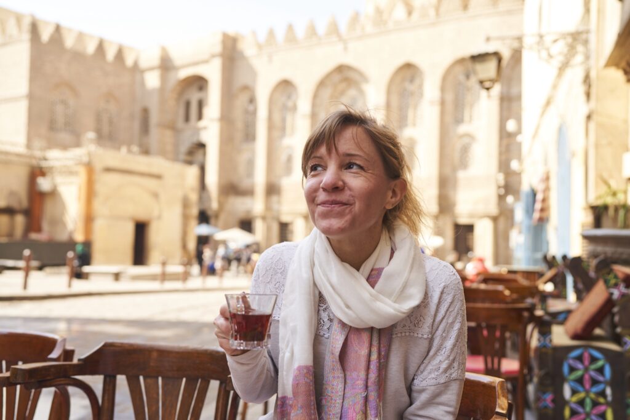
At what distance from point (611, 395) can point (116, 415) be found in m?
2.93

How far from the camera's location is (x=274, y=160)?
3275cm

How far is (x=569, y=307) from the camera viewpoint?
145 inches

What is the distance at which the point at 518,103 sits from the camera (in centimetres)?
2600

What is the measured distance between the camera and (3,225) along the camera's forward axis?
909 inches

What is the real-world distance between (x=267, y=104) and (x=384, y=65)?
280 inches

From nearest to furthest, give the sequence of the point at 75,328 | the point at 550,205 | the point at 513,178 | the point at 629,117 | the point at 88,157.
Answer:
1. the point at 629,117
2. the point at 75,328
3. the point at 550,205
4. the point at 88,157
5. the point at 513,178

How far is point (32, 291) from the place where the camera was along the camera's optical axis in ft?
39.6

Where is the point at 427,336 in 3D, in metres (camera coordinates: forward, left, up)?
(1.54, -0.30, -0.33)

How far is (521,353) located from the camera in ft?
9.89

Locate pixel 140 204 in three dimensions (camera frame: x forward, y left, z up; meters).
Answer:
(24.20, 7.23, 0.23)

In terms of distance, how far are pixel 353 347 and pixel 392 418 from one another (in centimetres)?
22

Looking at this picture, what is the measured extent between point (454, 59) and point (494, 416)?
1072 inches

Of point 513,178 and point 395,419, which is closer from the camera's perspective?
point 395,419

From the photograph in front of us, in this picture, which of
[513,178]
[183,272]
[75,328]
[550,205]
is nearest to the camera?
[75,328]

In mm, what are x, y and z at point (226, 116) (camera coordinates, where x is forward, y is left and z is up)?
(33375, 5084, 5348)

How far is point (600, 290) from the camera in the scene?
2.92 metres

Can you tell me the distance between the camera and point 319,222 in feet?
5.09

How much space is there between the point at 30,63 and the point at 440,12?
21255 mm

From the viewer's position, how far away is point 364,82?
29984 millimetres

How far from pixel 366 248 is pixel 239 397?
0.56 meters

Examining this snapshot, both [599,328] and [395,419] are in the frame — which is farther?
[599,328]

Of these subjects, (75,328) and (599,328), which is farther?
(75,328)
